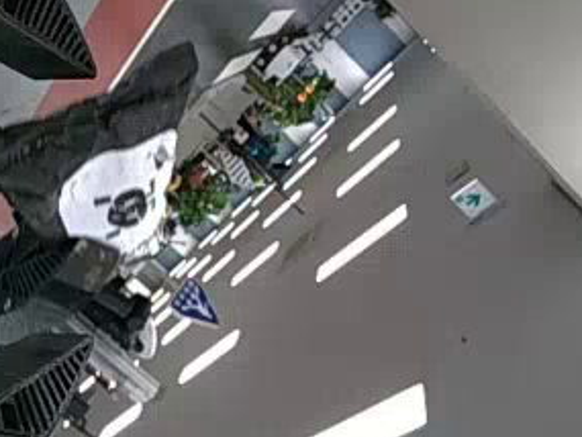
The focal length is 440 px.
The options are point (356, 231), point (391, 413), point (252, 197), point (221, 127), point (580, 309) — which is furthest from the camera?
point (252, 197)

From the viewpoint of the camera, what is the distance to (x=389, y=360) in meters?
2.927

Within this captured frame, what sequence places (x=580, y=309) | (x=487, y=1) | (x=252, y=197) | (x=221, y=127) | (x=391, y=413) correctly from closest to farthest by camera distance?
(x=487, y=1)
(x=580, y=309)
(x=391, y=413)
(x=221, y=127)
(x=252, y=197)

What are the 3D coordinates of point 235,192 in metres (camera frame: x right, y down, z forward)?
(-1.096, -0.503, 8.604)

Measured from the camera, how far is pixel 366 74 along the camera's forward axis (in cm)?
853.5

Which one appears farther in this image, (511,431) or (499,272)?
(499,272)

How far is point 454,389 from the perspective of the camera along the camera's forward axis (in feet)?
7.734

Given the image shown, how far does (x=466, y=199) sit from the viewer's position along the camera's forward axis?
3239 mm

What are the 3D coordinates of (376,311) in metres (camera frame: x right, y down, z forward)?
(0.650, 0.715, 3.483)

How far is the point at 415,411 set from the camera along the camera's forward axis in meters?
2.438

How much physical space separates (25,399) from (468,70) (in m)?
2.112

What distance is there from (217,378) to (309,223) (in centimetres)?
267.9

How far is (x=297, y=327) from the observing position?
4.371 metres

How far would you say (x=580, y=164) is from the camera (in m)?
2.085

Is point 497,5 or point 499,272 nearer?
point 497,5

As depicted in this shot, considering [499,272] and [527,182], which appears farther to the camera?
[527,182]

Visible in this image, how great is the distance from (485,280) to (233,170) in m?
6.115

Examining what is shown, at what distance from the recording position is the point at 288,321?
4.616 meters

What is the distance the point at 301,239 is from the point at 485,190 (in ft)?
11.271

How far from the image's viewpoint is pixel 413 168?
505.8 centimetres

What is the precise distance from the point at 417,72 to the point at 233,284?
194.23 inches

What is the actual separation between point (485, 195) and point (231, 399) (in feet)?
9.532

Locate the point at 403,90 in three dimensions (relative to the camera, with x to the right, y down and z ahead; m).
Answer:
(1.960, -2.259, 7.889)
